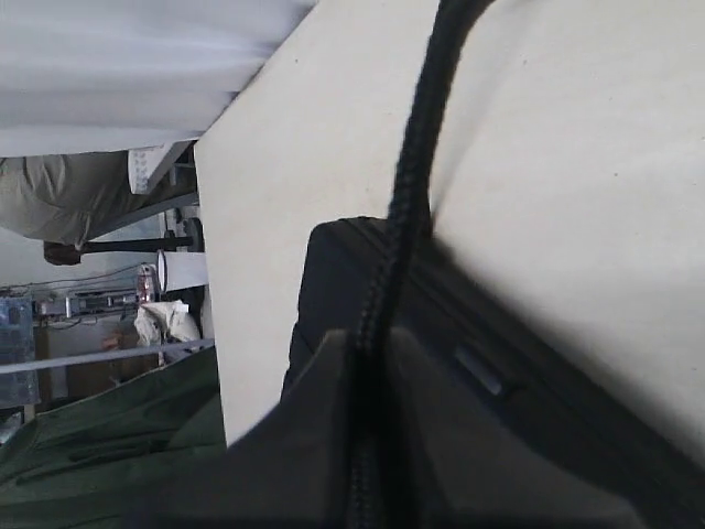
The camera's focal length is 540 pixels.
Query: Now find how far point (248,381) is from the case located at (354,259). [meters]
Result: 0.376 meters.
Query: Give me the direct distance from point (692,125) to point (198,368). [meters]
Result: 0.971 meters.
